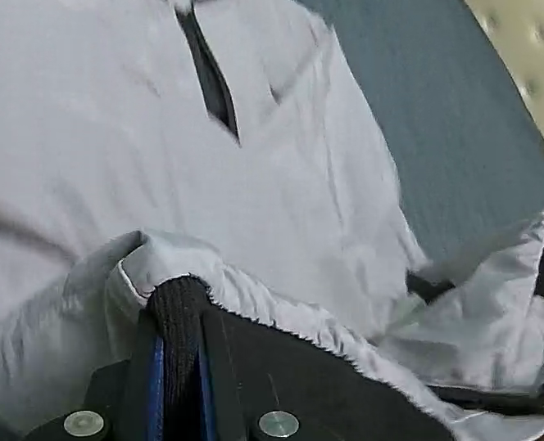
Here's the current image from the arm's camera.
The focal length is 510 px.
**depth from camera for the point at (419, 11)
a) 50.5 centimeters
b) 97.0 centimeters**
b)

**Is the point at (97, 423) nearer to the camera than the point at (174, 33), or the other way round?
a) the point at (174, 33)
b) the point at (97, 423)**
b)

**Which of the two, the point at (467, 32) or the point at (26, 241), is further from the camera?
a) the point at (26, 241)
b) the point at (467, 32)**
b)

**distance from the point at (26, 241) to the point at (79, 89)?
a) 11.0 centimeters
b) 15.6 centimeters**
a)

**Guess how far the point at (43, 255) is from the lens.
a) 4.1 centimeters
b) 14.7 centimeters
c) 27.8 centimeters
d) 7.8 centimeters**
c)

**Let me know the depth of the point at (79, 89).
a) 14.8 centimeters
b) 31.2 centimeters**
b)

